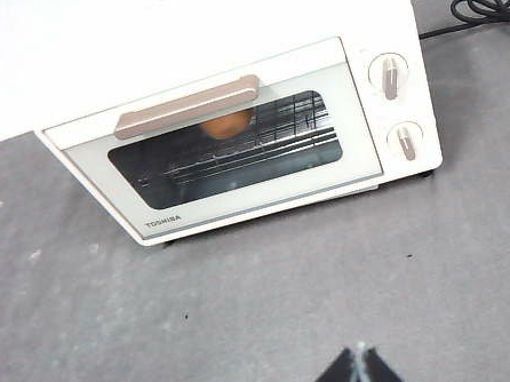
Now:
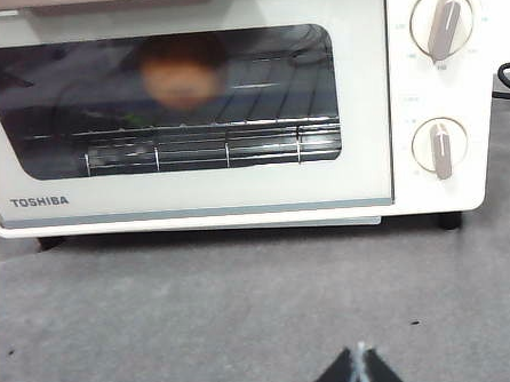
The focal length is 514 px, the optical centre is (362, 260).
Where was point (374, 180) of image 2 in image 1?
[368, 164]
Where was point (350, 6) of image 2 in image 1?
[329, 76]
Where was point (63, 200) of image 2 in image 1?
[177, 217]
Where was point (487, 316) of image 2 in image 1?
[451, 243]
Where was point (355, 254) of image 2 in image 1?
[366, 210]
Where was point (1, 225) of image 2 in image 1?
[142, 239]
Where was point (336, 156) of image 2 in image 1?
[340, 156]
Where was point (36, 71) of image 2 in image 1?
[146, 153]
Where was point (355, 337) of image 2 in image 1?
[376, 272]
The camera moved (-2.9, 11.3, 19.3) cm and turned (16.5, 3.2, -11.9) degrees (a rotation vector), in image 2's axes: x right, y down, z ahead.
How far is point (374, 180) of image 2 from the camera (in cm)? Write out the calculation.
Match in image 1: (368, 164)
Lens distortion: small
With the camera's turn undone = (368, 164) rotated by (-16.5, -3.2, 11.9) degrees = (344, 313)
Parallax in y = 313 − 180 = 133 px
Pixels from centre = 313 − 260 = 53 px
Depth = (focal length × move down − pixels from centre × move ahead) / parallax = (514 × 11.3 − 53 × 19.3) / 133 = (5808.2 − 1022.9) / 133 = 4785.3 / 133 = 36.0 cm
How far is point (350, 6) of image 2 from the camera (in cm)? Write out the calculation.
Match in image 1: (329, 76)
Lens distortion: small
With the camera's turn undone = (329, 76) rotated by (-16.5, -3.2, 11.9) degrees = (325, 224)
Parallax in y = 224 − 6 = 218 px
Pixels from centre = 224 − 260 = -36 px
Depth = (focal length × move down − pixels from centre × move ahead) / parallax = (514 × 11.3 − (-36) × 19.3) / 218 = (5808.2 − (-694.8)) / 218 = 6503 / 218 = 29.8 cm
